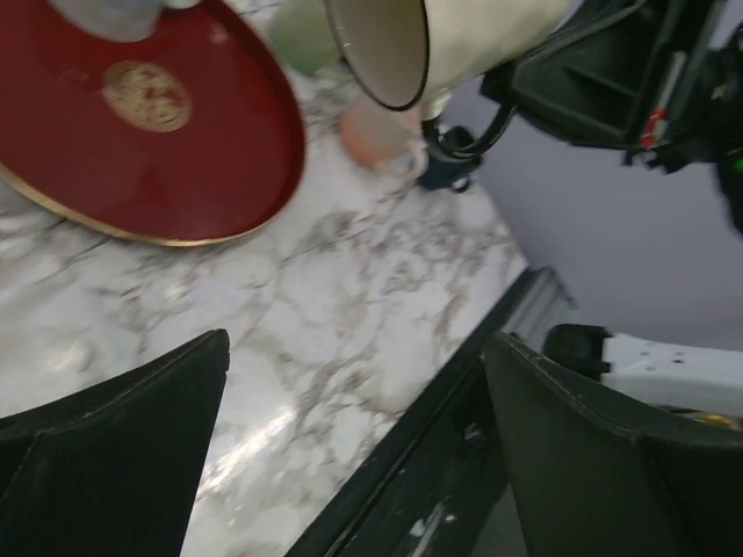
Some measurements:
Q: Tell me the sideways distance I'd have to cover to line up with the cream mug at [409, 51].
1. left: 2 cm 2. right: 2 cm
A: 2
Q: How far does the red plate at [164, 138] sit from the gripper fingertips?
1. 55 cm 2. 13 cm 3. 34 cm 4. 21 cm
A: 3
